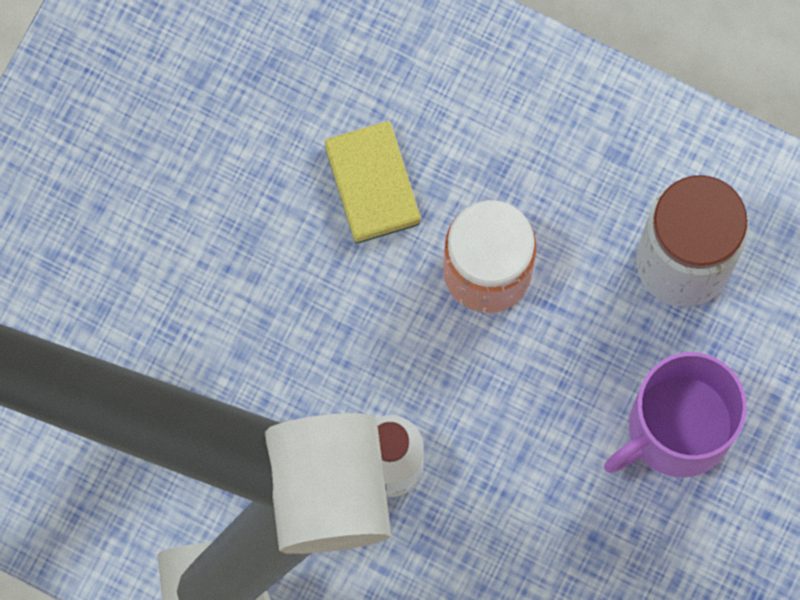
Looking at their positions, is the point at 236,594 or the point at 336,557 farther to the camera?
the point at 336,557

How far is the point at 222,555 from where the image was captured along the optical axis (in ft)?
6.382

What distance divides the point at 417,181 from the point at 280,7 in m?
0.190

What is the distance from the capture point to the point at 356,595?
235.3 cm

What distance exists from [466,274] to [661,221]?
0.159 meters

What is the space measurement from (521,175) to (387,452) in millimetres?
301

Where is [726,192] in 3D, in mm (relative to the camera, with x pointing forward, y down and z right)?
(2271, -83, 254)

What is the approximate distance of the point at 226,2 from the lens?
8.064 feet

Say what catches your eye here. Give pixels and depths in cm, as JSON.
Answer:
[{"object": "mug", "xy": [684, 416], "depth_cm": 237.9}, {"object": "bottle", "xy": [400, 454], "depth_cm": 225.3}]

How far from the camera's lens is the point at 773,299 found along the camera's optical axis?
240.3 cm

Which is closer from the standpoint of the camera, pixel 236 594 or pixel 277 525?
pixel 277 525

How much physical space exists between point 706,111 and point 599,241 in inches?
5.65

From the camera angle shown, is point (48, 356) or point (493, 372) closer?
point (48, 356)

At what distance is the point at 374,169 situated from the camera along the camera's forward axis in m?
2.402

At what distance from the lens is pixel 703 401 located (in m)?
2.382

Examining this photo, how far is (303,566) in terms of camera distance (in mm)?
2358

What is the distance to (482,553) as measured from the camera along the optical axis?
92.92 inches

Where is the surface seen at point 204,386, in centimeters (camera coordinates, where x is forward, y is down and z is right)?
(238.9, 7.1, -16.0)
